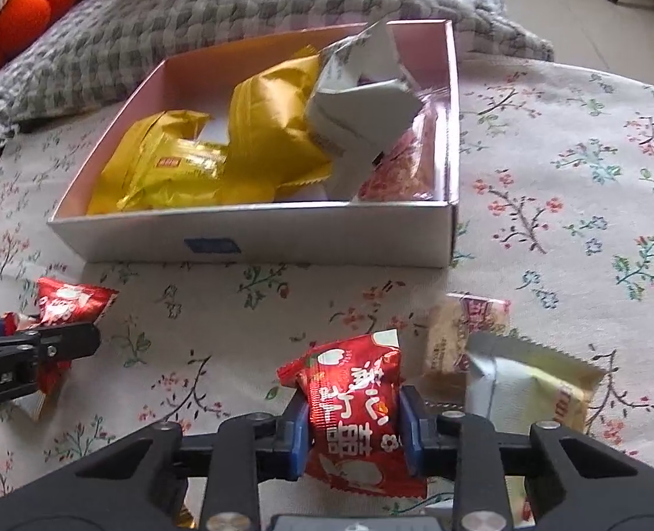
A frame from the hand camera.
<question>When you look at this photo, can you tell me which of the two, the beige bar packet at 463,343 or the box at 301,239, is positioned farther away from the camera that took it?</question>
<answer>The box.</answer>
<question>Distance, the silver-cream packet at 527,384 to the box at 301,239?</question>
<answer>12.3 centimeters.</answer>
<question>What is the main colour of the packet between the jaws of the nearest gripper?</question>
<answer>Red</answer>
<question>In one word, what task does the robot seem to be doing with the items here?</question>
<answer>Sorting</answer>
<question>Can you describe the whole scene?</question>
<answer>A dark gripper holds a wrapped packet above a cloth printed with flowers, with more packets lying nearby. An open box behind it already has several wrapped items inside. Part of another dark gripper shows at the left edge, and a checked fabric lies behind the box.</answer>
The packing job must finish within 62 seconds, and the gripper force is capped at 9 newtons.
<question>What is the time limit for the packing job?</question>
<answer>62 seconds</answer>
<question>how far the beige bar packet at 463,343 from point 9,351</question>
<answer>18.3 centimeters.</answer>
